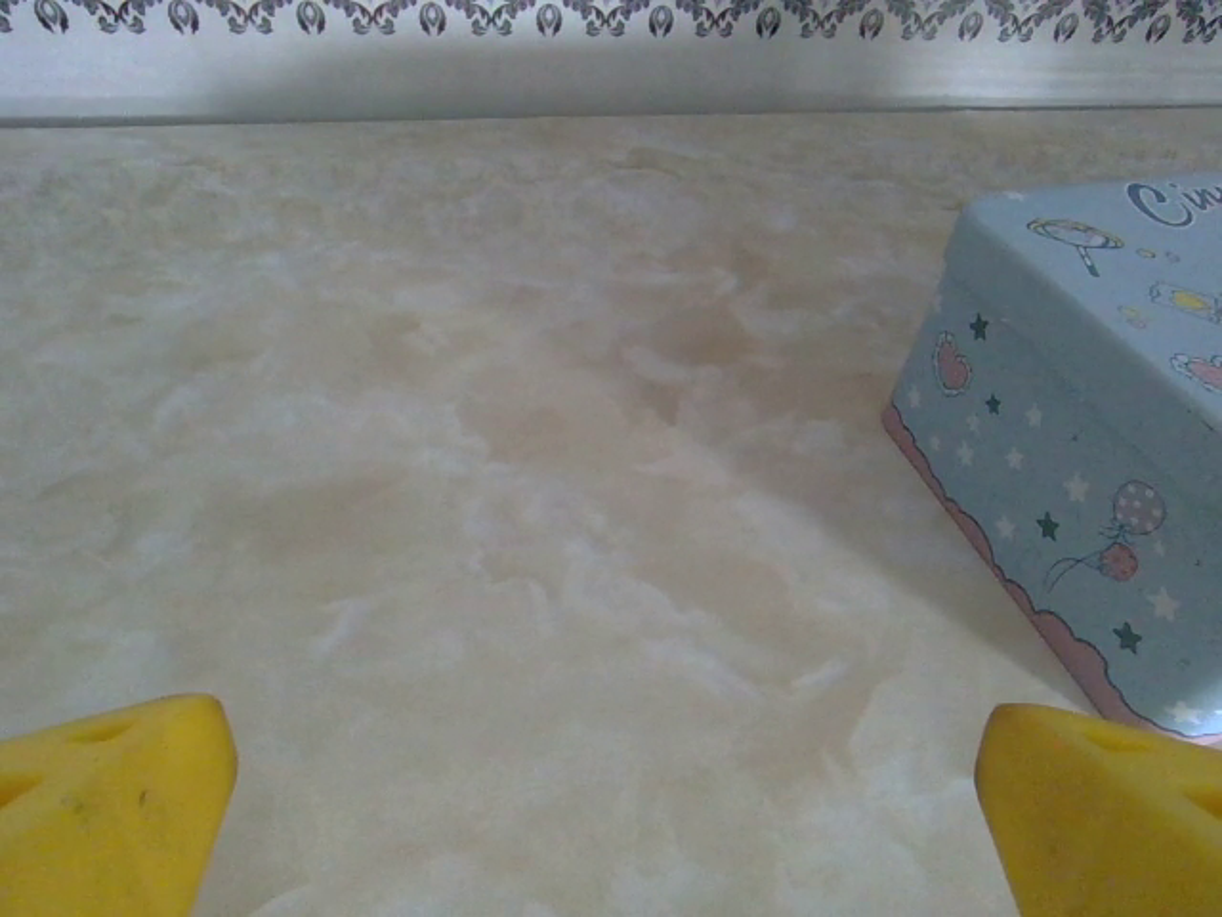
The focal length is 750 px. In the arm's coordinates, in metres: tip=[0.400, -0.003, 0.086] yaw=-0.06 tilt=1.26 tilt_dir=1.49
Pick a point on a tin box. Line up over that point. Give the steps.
Tin box: pixel (1070, 478)
Where the gripper would land: (574, 915)
Error right in the image ≈ 0.112 m
Error up in the image ≈ 0.082 m
Image right, in the arm's axes = (cos(yaw), sin(yaw)) = (cos(-0.06), sin(-0.06)) = (0.998, -0.060)
Image up, in the arm's axes = (-sin(yaw), cos(yaw)) = (0.060, 0.998)
Move = error right × image right + error up × image up = 0.112 × (0.998, -0.060) + 0.082 × (0.060, 0.998) = (0.117, 0.075) m
Target = tip + move = (0.400, -0.003) + (0.117, 0.075) = (0.517, 0.072) m
Distance to move = √(0.117² + 0.075²) = 0.139 m
Lined up before moving (within 0.02 m)? 0.139 ≥ 0.02, so no
